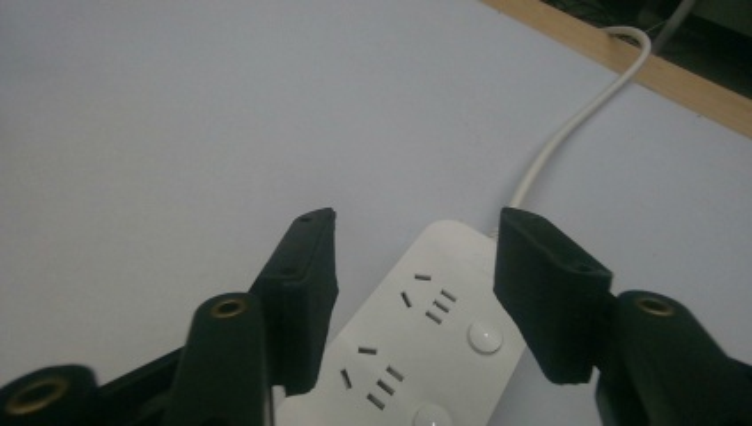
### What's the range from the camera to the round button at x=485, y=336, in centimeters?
~16.3 cm.

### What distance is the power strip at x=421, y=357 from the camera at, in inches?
~6.2 in.

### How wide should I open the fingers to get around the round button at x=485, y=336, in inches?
~0.6 in.

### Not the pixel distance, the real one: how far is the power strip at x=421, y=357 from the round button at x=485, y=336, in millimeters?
~29 mm.

